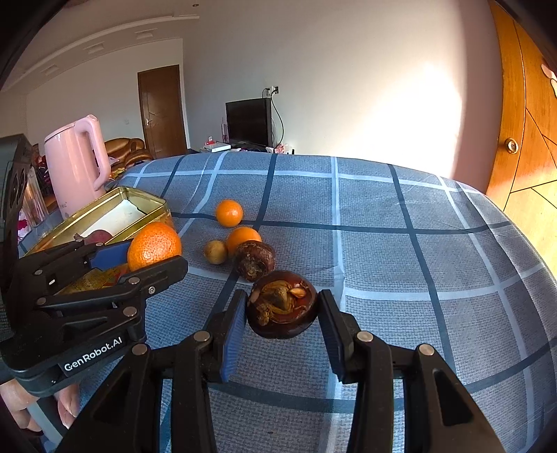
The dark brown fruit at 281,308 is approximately 1.4 inches in width.
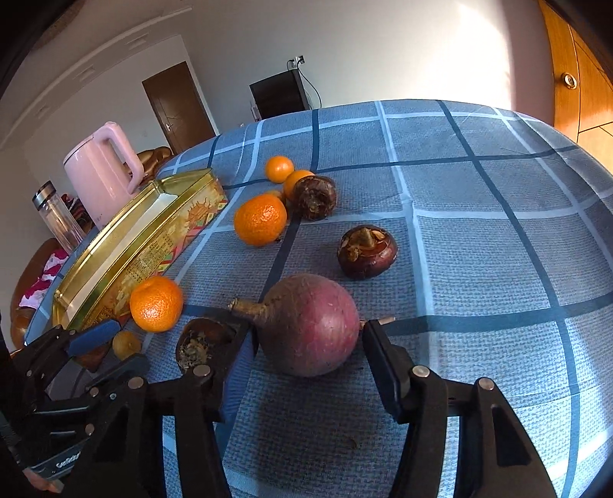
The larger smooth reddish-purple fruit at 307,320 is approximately 1.8 inches in width.
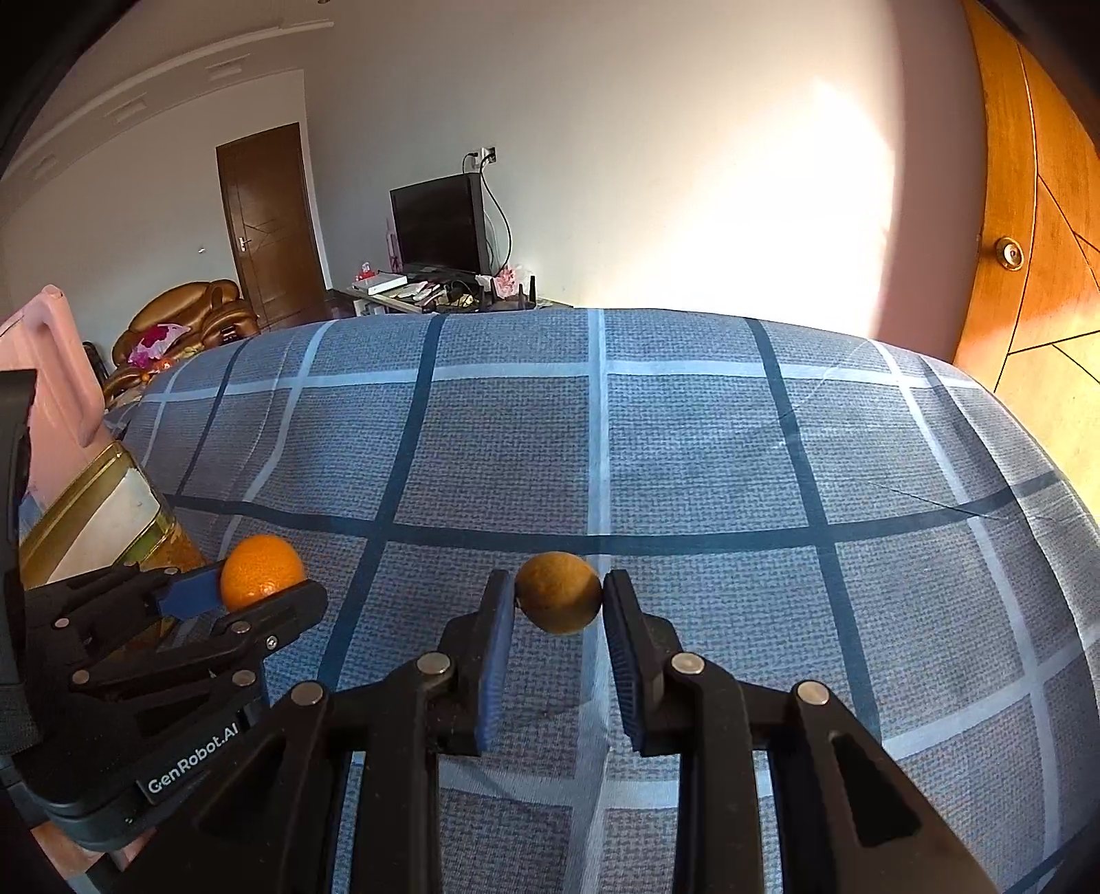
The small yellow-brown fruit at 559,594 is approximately 1.0 inches in width.
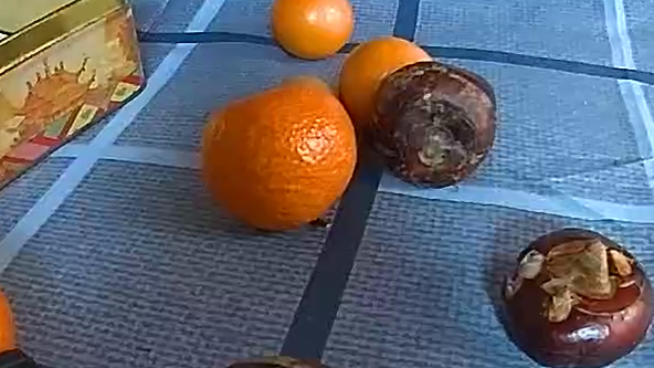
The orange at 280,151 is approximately 1.8 inches in width.
